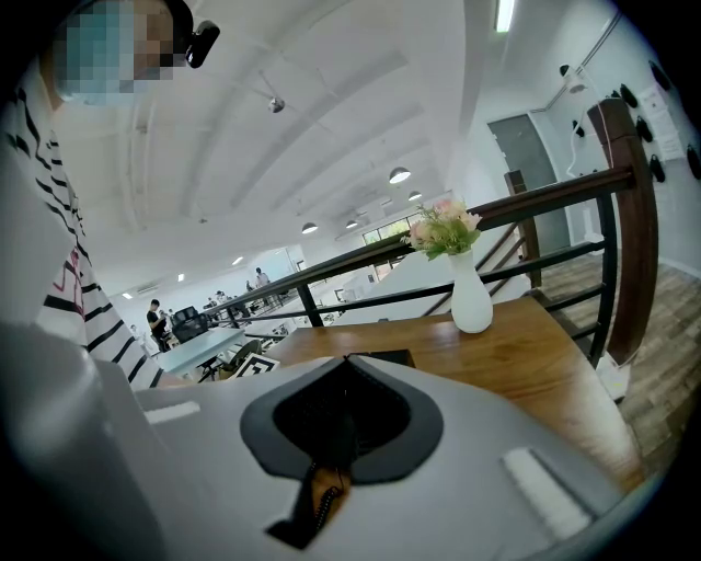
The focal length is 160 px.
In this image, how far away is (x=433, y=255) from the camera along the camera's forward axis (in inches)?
14.64

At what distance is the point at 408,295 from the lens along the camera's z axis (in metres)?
0.728

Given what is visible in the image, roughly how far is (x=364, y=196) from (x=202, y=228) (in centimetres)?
552.6

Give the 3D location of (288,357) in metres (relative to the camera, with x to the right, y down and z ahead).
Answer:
(-0.260, 0.356, 0.683)

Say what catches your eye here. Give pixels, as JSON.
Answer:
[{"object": "coiled cord", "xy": [325, 504]}]

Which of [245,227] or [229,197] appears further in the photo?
[245,227]

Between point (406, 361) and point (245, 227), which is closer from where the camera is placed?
point (406, 361)

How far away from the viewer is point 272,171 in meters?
3.732

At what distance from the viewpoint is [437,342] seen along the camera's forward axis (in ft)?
1.477

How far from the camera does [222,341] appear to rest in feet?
4.552

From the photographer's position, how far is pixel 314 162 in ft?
13.023

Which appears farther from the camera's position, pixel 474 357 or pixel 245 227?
pixel 245 227

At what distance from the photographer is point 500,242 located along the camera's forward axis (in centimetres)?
148.2

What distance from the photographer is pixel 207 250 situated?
13.724 ft

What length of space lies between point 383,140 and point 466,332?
512.8 cm

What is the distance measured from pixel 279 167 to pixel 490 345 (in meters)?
5.022

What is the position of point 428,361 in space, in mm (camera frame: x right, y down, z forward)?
(223, 224, 398)

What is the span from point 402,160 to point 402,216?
2.147 metres
